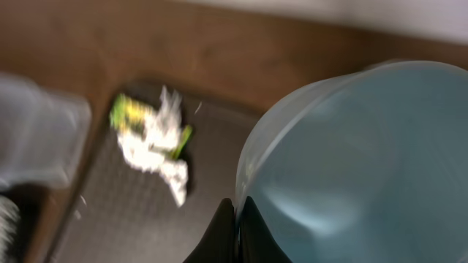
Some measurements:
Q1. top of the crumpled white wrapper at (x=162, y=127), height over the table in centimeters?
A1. about 3.6cm

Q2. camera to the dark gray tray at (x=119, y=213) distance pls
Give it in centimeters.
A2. about 36.9cm

